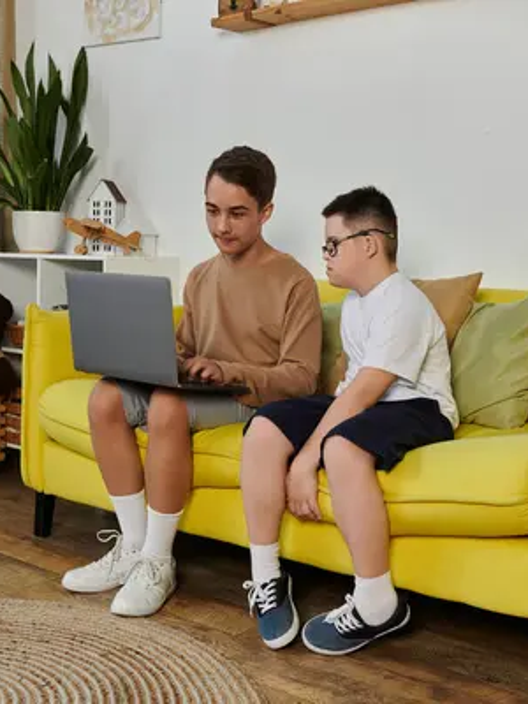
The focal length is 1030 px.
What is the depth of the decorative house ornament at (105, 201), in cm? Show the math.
Edge pixels: (108, 178), (108, 226)
Physical size ≈ 15.7 cm
Apparent size = 226 - 178 = 48 px
Depth = focal length × physical size / apparent size = 1030 × 15.7 / 48 = 336.9 cm
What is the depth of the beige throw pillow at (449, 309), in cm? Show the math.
Edge pixels: (450, 277), (450, 347)
Physical size ≈ 15.8 cm
Apparent size = 347 - 277 = 70 px
Depth = focal length × physical size / apparent size = 1030 × 15.8 / 70 = 232.5 cm
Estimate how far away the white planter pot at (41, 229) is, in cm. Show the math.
Edge pixels: (12, 229), (64, 229)
Physical size ≈ 17.7 cm
Apparent size = 64 - 12 = 52 px
Depth = focal length × physical size / apparent size = 1030 × 17.7 / 52 = 350.6 cm
